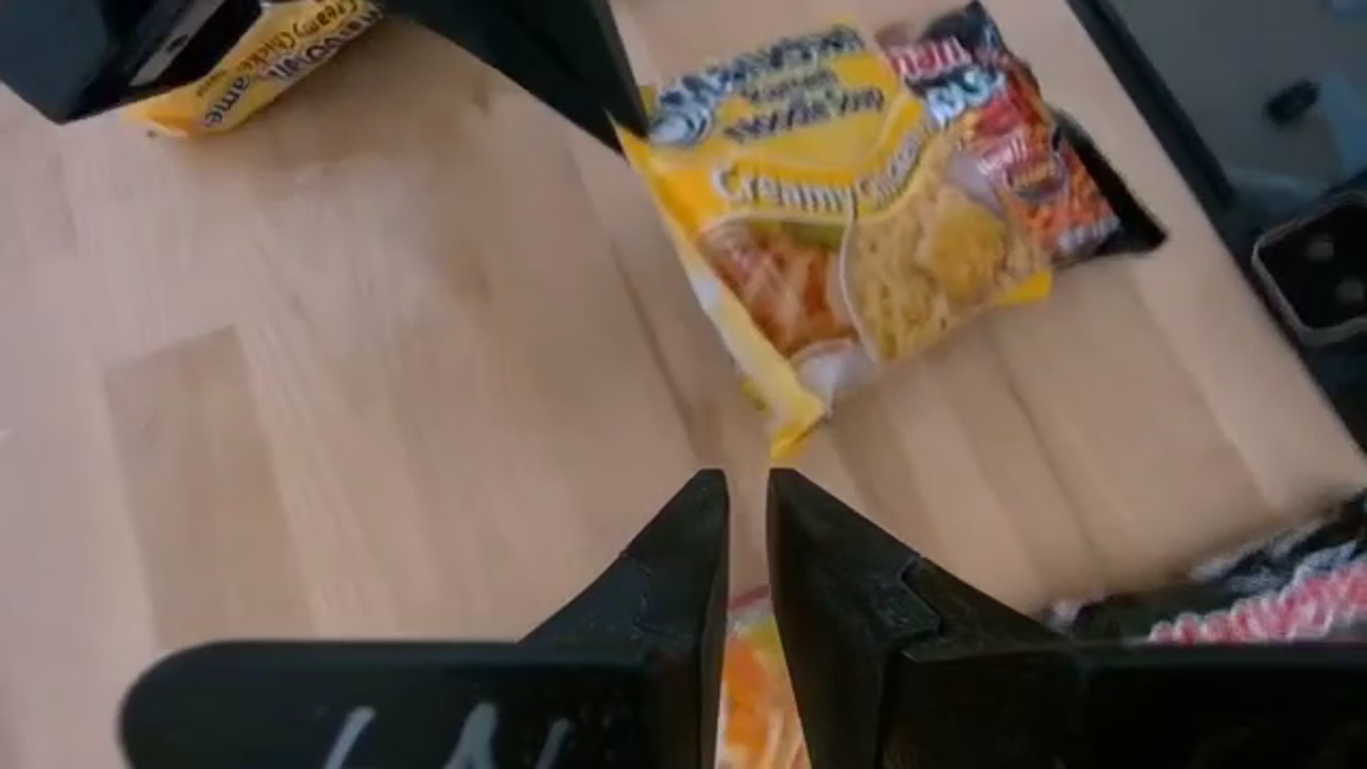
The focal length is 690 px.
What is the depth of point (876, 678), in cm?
6.2
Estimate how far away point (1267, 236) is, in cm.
25.5
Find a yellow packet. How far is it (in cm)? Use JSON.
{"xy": [851, 242], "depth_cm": 17.3}
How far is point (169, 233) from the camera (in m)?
0.266
